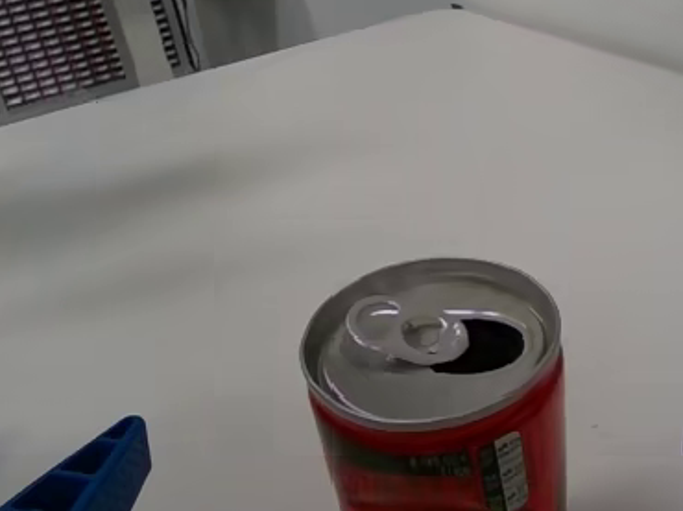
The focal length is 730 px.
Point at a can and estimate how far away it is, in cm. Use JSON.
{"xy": [447, 497], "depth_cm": 13.4}
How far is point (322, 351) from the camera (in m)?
0.15
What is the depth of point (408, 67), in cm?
66.4
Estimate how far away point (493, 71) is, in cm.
61.6
